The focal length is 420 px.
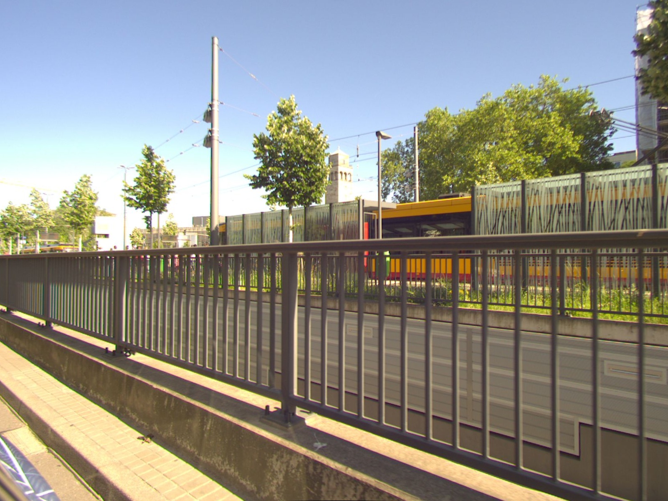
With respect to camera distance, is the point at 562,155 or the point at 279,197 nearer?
the point at 279,197

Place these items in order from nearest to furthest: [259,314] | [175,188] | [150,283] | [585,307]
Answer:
[150,283]
[585,307]
[259,314]
[175,188]

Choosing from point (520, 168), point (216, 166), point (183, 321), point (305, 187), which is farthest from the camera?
point (520, 168)

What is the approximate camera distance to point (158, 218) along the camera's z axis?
22103 mm

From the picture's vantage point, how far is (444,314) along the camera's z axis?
25.7 ft

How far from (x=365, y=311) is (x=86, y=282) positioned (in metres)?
5.75

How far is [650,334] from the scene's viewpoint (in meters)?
5.76

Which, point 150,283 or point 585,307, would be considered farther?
point 585,307

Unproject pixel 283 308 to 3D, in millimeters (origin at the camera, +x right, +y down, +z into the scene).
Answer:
(-1315, 1467, 10850)

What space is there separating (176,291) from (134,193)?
6.82 meters

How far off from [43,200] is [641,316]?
38722 millimetres

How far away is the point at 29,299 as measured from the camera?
6146 mm

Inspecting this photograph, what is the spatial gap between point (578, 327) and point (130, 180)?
1860 centimetres

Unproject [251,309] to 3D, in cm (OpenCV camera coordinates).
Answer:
(-234, 163, 1188)

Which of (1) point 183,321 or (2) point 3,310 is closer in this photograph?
(2) point 3,310

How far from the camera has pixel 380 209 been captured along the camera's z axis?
14.3 m

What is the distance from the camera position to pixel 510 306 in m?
7.57

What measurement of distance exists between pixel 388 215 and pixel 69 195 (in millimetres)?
21239

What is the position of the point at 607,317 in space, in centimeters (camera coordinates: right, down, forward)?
(423, 100, 635)

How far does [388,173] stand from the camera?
187 feet

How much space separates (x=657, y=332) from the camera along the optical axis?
566 cm

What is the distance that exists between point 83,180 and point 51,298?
2515 cm

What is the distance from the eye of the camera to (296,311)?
1048cm
